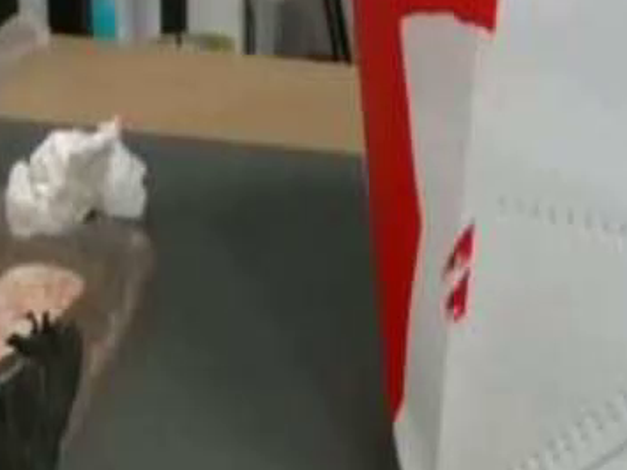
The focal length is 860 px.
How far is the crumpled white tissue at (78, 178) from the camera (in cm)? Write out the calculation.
Real span: about 8.2 cm
Opposite edges: (5, 190), (146, 168)
Span in pixels = sqrt((146 - 5)^2 + (190 - 168)^2) = 143 px
Distance from the camera = focal length * real span / span in pixels = 860 * 8.2 / 143 = 49.3 cm
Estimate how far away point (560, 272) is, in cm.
24.7
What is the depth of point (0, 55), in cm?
71.7
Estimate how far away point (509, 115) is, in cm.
24.4
